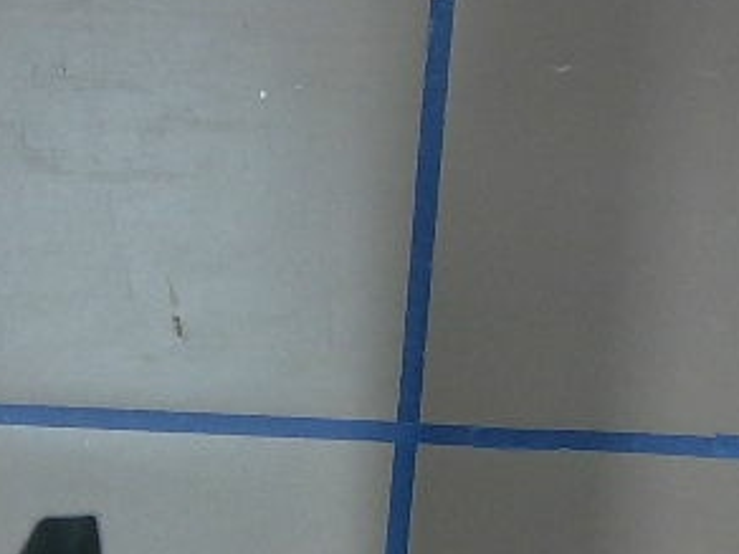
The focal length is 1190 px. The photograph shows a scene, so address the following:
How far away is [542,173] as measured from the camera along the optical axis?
494mm

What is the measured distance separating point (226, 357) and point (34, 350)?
0.08m

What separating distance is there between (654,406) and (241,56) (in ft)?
0.77

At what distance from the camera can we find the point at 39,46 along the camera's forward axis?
475mm

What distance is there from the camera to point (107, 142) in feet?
1.60

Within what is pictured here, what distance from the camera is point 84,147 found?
1.599 feet

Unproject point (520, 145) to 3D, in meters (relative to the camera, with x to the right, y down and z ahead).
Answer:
(0.063, -0.055, 0.491)

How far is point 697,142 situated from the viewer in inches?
19.38

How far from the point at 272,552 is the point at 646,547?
17.1 cm

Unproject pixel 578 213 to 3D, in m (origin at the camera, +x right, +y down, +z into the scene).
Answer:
(0.088, -0.027, 0.500)

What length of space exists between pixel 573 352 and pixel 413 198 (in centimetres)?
9.9

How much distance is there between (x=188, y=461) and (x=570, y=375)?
0.17m

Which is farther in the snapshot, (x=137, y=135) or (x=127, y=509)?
(x=127, y=509)

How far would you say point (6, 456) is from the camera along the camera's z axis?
52.6 centimetres

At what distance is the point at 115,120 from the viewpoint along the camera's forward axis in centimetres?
48.4

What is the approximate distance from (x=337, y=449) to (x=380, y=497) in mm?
30

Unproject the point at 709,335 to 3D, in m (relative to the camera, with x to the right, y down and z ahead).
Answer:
(0.148, 0.025, 0.517)

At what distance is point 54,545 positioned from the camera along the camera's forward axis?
5.31 inches

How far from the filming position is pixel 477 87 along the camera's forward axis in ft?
1.59

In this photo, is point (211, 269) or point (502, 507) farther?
point (502, 507)

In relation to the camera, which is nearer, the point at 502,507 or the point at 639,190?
the point at 639,190
